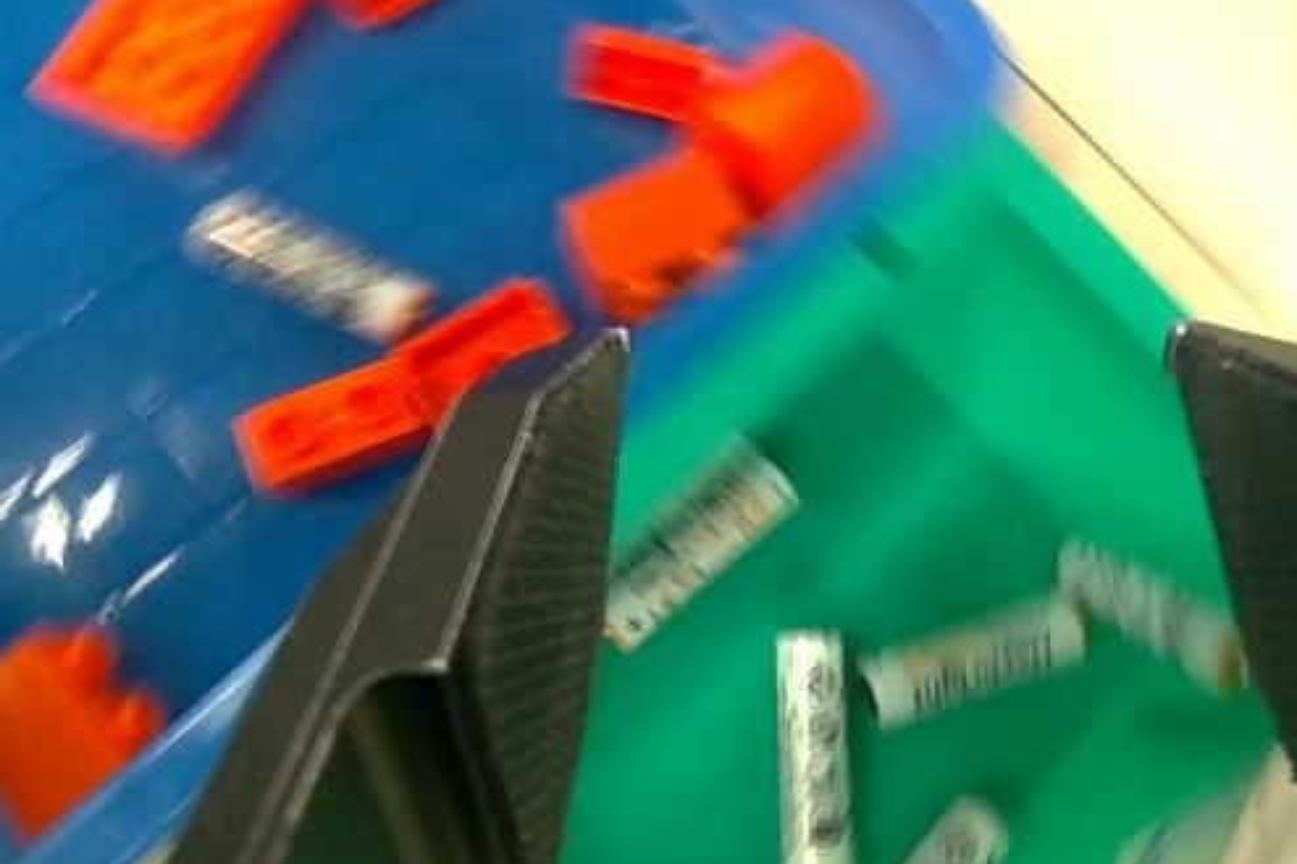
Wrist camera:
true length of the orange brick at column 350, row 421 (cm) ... 3.4
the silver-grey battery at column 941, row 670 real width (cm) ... 1.3
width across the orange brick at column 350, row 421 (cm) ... 1.9
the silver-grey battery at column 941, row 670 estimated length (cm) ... 4.5
